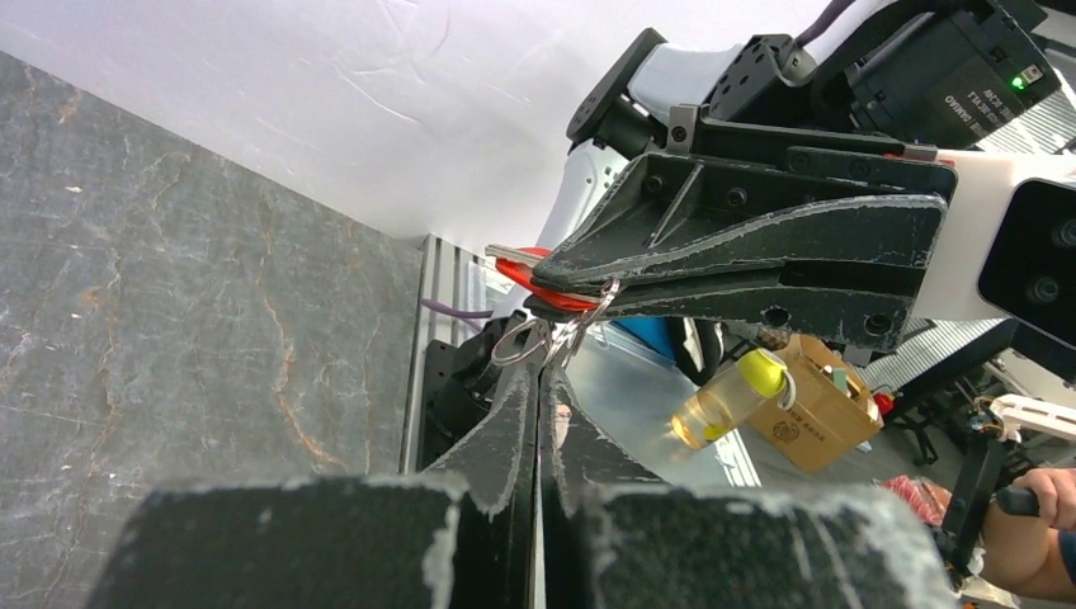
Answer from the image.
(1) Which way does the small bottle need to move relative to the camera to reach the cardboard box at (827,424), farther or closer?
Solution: farther
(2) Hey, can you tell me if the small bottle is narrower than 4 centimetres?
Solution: no
